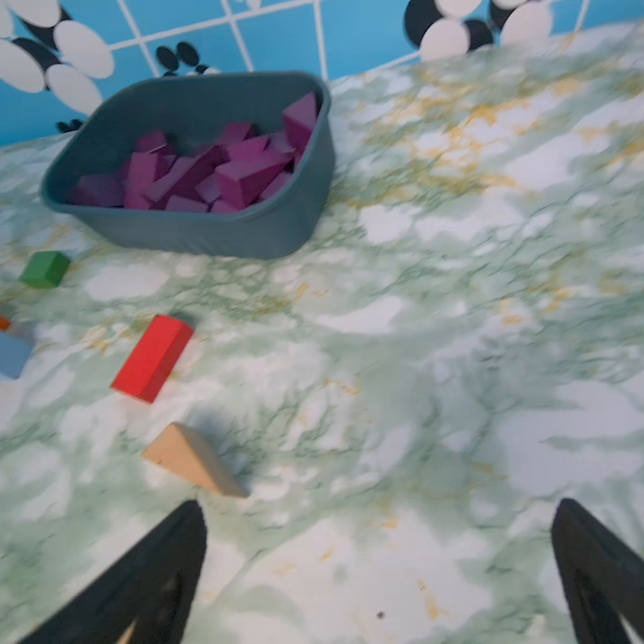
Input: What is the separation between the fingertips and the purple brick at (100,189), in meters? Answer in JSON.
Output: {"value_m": 0.352}
